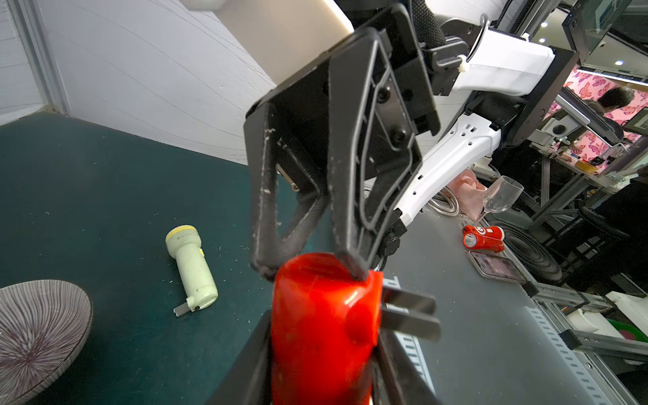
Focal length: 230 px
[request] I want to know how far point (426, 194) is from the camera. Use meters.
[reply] About 0.384 meters.
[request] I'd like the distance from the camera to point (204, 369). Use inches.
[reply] About 10.7 inches.
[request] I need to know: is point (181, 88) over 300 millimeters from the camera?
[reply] Yes.
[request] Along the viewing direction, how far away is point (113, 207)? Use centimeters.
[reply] About 39.7 centimeters.
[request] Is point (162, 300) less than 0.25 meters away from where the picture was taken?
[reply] No.
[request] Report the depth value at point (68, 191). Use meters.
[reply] About 0.393 meters.
